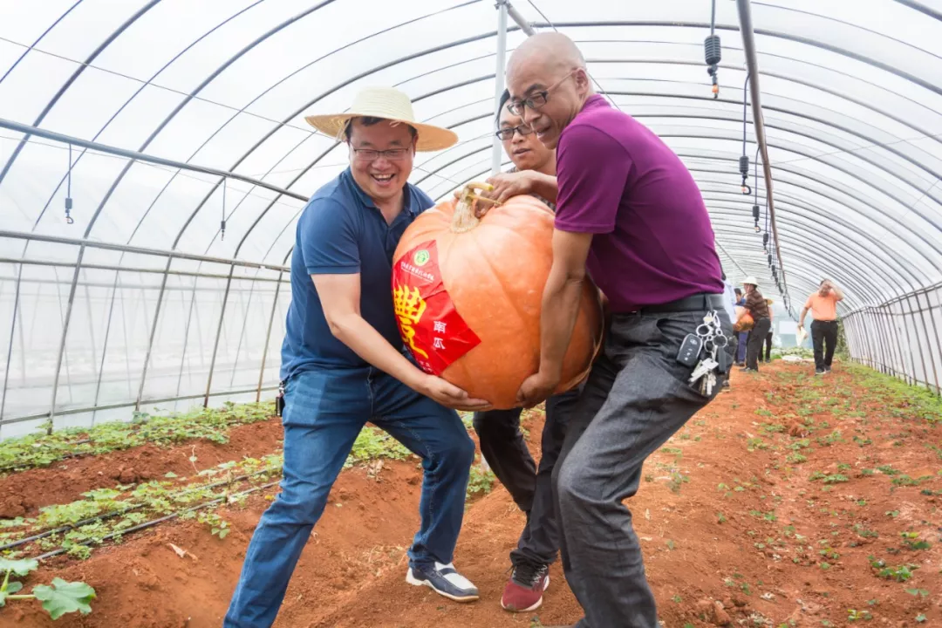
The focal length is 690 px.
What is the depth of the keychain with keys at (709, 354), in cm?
246.7
